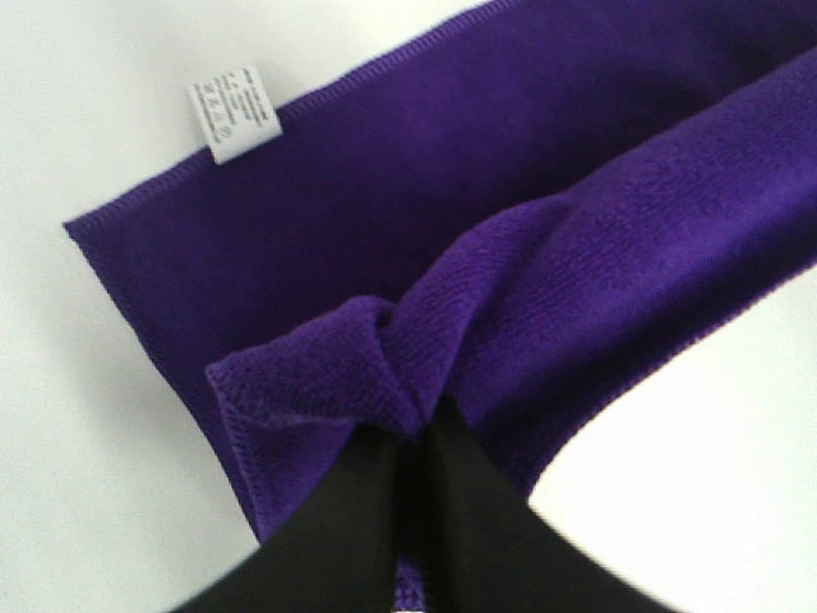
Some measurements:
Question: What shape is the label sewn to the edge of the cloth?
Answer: The label is roughly rectangular.

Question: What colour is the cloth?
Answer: The cloth is purple.

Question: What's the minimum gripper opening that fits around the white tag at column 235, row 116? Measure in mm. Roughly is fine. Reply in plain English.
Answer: The white tag at column 235, row 116 is roughly 26 mm across.

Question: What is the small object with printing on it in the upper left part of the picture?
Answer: A white fabric care tag

